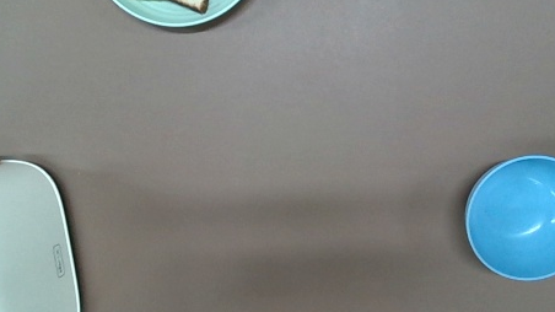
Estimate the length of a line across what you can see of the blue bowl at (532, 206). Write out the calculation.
True size: about 13.4 cm
Edge pixels: (531, 156), (531, 279)
Size in the image = 279 - 156 = 123 px
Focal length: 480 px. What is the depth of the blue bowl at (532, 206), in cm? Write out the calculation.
Distance = focal length * true size / size in the image = 480 * 13.4 / 123 = 52.3 cm
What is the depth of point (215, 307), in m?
0.58
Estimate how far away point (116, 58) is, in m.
0.54
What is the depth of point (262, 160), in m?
0.55
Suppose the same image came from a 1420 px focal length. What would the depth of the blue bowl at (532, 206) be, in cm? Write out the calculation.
Distance = focal length * true size / size in the image = 1420 * 13.4 / 123 = 154.7 cm
